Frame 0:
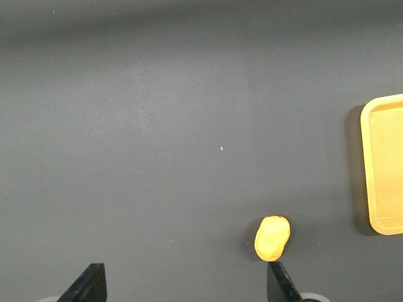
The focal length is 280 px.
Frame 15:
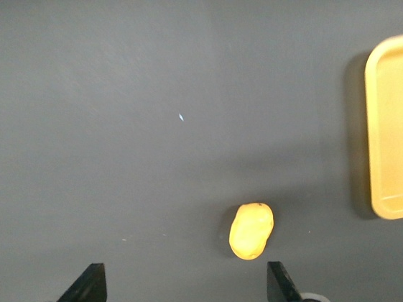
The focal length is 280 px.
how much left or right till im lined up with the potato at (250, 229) 7.8 centimetres right
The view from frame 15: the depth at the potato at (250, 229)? roughly 41.4 centimetres
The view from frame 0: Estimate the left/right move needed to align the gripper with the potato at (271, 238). 13.8 centimetres right
